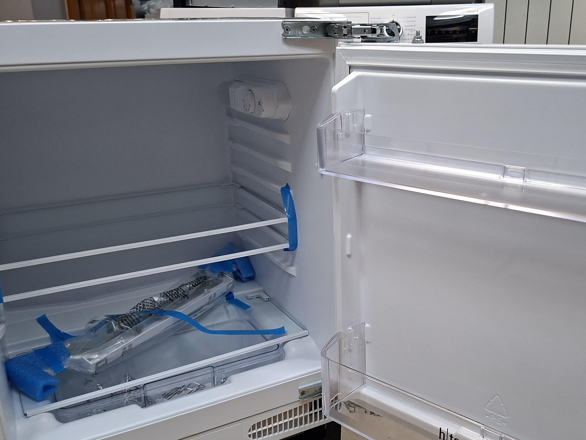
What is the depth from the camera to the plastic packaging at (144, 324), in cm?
121.2
